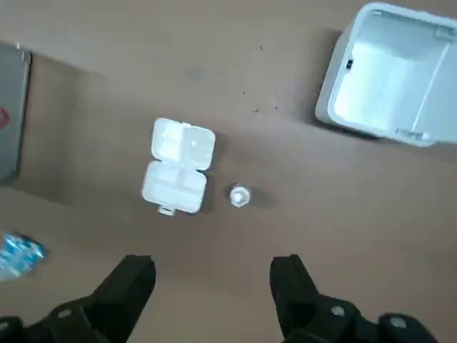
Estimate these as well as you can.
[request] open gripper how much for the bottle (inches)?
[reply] 1.4
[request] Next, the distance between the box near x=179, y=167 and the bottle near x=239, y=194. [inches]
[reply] 4.8
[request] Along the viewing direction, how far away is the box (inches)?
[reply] 19.7
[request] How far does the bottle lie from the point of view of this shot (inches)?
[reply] 18.2
